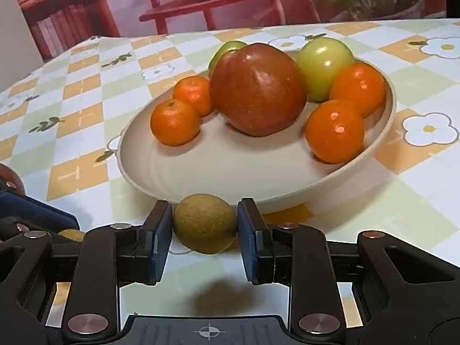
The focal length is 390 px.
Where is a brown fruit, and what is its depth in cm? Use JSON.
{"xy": [259, 89], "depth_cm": 25.2}
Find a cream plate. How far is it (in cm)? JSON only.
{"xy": [223, 163], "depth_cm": 26.4}
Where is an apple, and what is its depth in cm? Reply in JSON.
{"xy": [323, 58], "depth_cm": 26.9}
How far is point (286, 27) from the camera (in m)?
0.49
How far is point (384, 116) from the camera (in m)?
0.23
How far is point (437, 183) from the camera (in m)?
0.19
